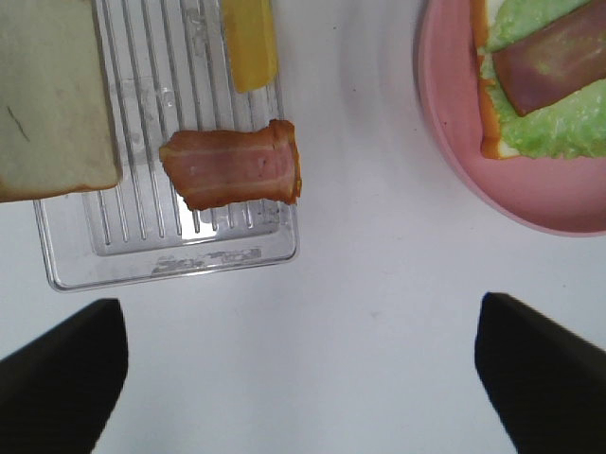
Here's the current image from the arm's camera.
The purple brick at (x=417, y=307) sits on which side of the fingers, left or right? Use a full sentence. There isn't a purple brick in this view.
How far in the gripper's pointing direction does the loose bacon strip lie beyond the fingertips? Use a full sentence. To be level with the loose bacon strip, the gripper must still advance 17.8 cm.
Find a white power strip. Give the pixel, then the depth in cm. I can't answer that: there isn't a white power strip in the photo.
